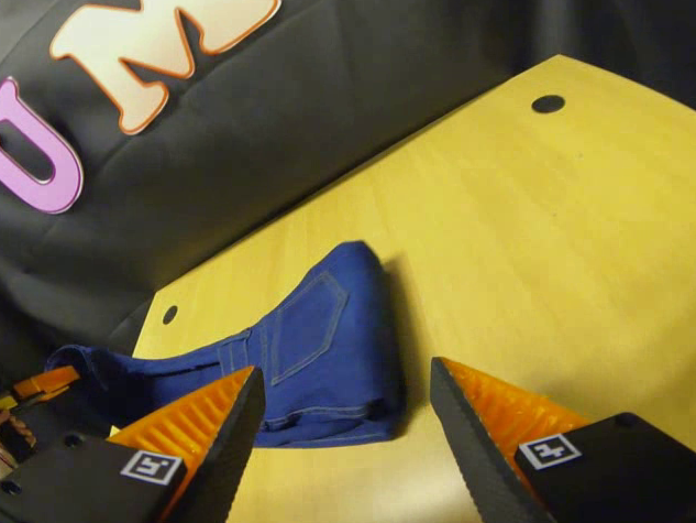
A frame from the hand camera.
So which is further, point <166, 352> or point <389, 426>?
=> Point <166, 352>.
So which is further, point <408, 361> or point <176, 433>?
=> Point <408, 361>.
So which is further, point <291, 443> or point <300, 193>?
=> Point <300, 193>.
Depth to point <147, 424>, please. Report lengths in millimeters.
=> About 95 mm.
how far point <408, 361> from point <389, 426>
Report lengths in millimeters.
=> About 74 mm.
